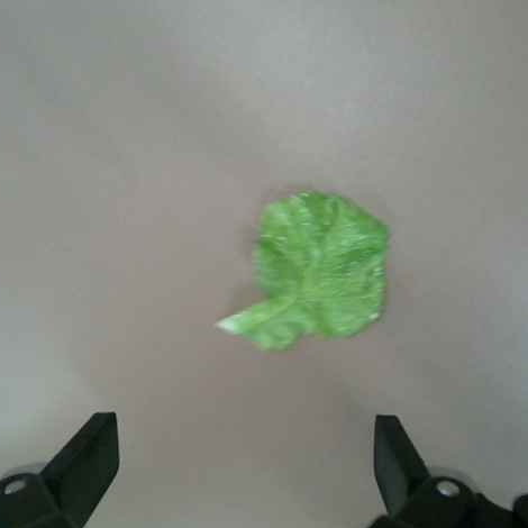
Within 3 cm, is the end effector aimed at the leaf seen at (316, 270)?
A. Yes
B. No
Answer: B. No
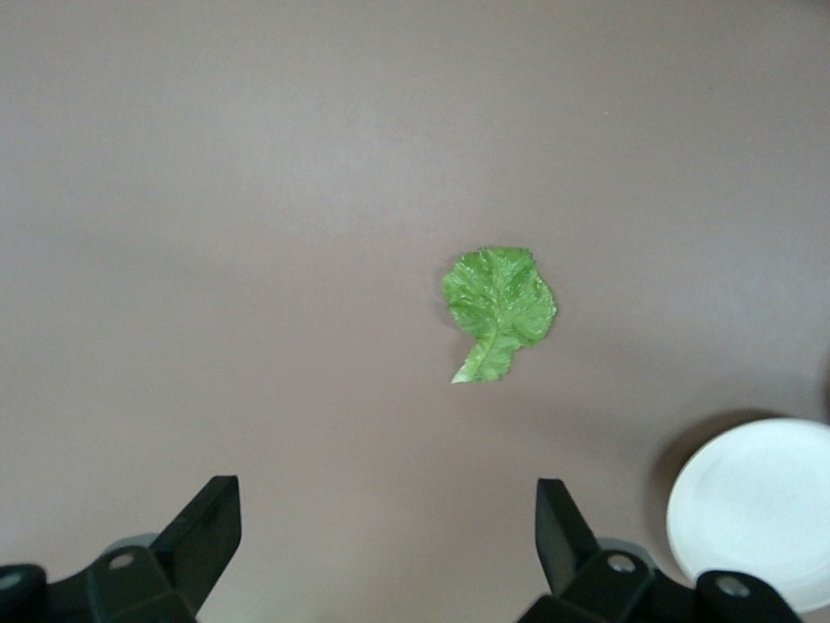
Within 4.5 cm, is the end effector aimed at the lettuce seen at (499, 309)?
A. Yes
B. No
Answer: B. No
